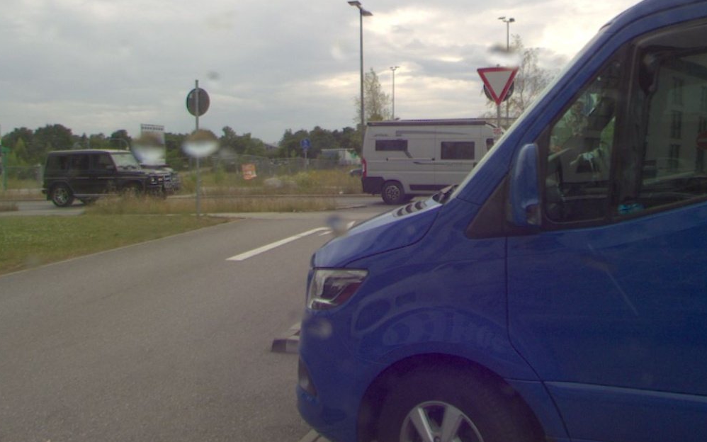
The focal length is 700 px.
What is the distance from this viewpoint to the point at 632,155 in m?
2.55

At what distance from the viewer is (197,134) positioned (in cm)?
1513

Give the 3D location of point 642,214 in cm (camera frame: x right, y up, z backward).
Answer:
(107, 3, -253)

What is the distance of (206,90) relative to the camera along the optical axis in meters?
15.1

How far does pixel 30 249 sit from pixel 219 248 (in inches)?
111

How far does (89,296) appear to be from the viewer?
25.3ft

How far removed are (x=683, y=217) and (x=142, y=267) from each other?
8.00 meters

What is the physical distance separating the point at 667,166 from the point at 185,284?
6563 millimetres

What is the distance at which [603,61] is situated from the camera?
2564 millimetres

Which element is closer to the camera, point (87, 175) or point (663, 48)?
point (663, 48)

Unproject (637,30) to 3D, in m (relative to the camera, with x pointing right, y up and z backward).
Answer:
(1.07, 0.69, -2.52)

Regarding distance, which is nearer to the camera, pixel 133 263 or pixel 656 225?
pixel 656 225

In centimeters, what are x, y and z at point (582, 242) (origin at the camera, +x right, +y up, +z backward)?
(87, -8, -260)

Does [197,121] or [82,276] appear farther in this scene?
[197,121]

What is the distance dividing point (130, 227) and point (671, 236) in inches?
496

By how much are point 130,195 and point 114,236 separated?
987 centimetres

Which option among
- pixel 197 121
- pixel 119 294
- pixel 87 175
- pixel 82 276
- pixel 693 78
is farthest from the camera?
pixel 87 175

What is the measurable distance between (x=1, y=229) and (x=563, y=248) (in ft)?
42.6

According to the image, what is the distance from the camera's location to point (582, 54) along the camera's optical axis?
2.74 m

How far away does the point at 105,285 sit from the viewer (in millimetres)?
8241

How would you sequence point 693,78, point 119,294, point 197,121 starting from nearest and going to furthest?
point 693,78
point 119,294
point 197,121

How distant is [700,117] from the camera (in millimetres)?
2449

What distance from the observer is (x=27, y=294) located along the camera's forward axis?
7.81m
